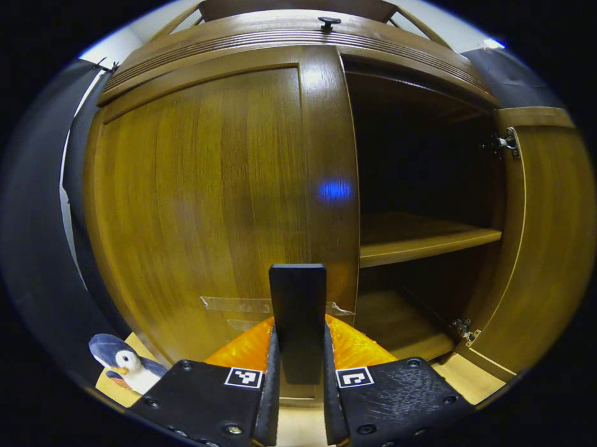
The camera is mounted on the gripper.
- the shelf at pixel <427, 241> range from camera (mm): 180
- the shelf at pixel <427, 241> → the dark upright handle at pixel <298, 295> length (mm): 155
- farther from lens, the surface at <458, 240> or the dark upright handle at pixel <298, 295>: surface at <458, 240>
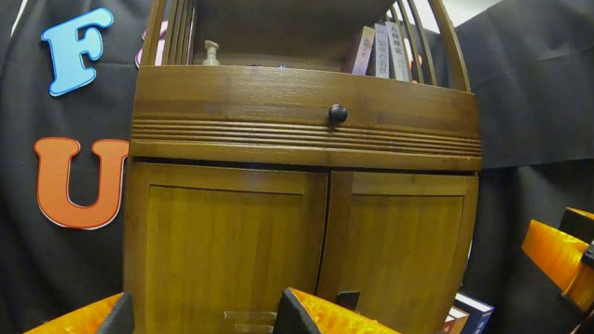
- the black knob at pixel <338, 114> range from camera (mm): 398
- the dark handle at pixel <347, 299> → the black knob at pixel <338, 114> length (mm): 295
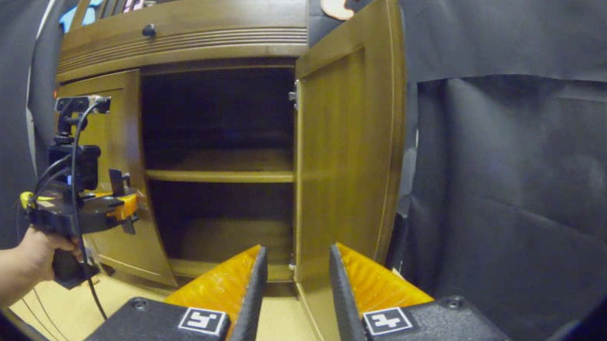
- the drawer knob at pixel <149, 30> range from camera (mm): 283
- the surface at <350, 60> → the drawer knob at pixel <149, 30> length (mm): 356
